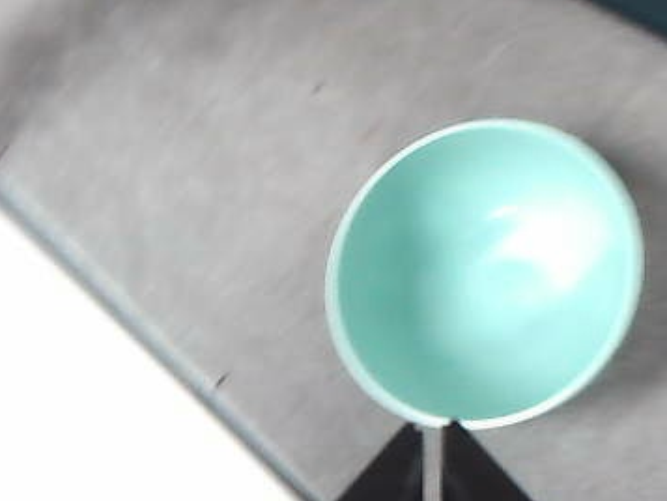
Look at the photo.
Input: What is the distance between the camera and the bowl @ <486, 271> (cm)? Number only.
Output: 36
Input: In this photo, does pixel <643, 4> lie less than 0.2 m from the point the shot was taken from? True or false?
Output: false
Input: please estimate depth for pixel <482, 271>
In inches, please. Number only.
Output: 14
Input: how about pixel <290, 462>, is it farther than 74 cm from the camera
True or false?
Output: false
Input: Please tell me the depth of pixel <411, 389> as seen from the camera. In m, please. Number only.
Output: 0.32
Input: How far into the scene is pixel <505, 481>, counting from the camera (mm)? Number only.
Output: 100
